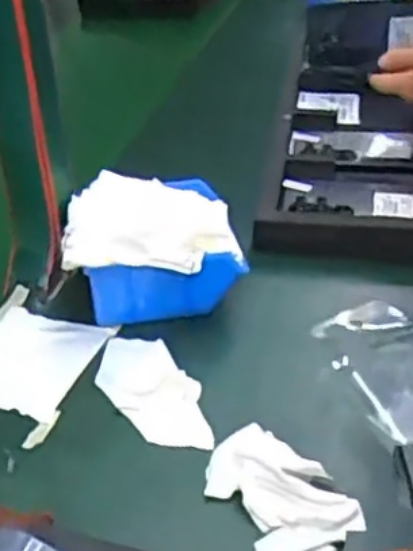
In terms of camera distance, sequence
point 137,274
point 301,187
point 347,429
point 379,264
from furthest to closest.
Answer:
point 301,187 > point 379,264 > point 137,274 > point 347,429

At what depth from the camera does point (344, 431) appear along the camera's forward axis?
0.568 m

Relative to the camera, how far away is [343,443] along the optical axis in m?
0.559

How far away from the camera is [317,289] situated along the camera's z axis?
0.714m

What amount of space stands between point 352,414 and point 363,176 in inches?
13.05

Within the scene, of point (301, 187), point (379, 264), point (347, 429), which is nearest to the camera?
point (347, 429)

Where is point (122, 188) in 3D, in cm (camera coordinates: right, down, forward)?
(-7.4, -7.6, 69.5)

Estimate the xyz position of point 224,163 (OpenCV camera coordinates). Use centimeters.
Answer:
(2.1, -13.7, 97.2)

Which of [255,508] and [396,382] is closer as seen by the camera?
[255,508]

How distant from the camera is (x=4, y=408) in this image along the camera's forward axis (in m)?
0.592

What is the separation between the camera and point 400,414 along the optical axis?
0.562 metres

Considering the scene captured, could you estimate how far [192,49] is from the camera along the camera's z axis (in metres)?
1.468

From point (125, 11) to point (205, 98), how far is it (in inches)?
19.21

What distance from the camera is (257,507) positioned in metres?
0.509

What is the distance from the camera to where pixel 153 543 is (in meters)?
0.504

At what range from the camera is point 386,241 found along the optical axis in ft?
2.381

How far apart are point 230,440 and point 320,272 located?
231 mm

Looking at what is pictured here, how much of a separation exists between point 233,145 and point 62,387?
1.555ft

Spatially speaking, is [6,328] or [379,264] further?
[379,264]

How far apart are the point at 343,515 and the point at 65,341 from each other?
264 mm

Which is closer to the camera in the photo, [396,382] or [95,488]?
[95,488]

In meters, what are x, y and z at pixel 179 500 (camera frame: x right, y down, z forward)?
(-0.018, 0.145, 0.529)

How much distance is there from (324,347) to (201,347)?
95 millimetres
